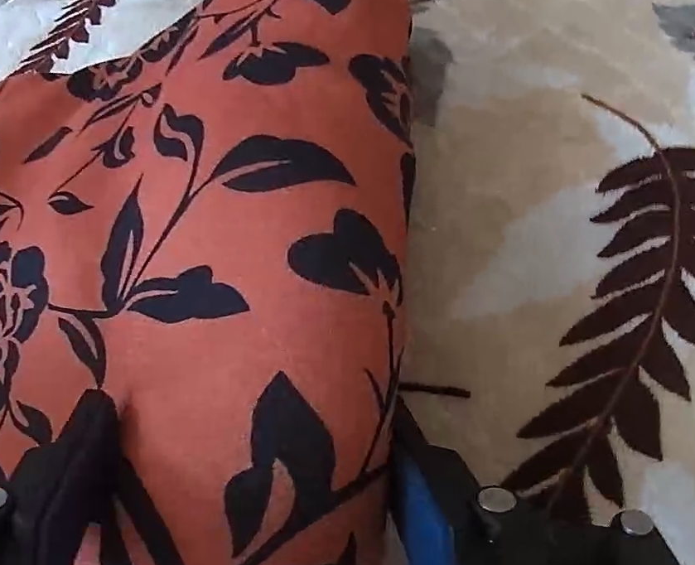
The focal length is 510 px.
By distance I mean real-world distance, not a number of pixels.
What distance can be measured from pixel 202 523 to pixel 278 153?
0.088 metres

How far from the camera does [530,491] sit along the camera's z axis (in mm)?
131

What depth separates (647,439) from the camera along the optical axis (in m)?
0.130

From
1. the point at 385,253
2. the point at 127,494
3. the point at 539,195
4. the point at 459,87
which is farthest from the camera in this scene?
the point at 459,87

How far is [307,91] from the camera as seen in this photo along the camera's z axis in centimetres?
13.6

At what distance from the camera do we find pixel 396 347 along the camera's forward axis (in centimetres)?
11.4

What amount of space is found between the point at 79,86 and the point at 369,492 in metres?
0.191

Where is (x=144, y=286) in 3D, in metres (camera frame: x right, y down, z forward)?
(-0.050, 0.001, 0.120)

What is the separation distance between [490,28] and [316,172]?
0.151m

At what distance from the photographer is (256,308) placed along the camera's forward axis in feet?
0.352

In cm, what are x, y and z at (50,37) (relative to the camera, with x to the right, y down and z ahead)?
(-21.4, -18.5, 30.0)

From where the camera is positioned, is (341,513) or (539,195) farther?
(539,195)

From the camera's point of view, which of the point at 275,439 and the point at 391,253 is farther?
the point at 391,253

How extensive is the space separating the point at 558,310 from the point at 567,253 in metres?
0.021

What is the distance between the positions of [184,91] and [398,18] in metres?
0.084

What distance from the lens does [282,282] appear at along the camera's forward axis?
109 mm

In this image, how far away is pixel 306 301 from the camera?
10.7 centimetres

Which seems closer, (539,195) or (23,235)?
(23,235)

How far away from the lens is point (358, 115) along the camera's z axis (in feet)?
0.446

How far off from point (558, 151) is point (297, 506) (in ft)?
0.516

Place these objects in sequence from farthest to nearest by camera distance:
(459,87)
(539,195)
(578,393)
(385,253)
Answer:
(459,87)
(539,195)
(578,393)
(385,253)

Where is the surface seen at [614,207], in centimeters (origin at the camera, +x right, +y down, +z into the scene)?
(9.9, -2.5, 16.6)

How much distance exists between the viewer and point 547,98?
192 mm
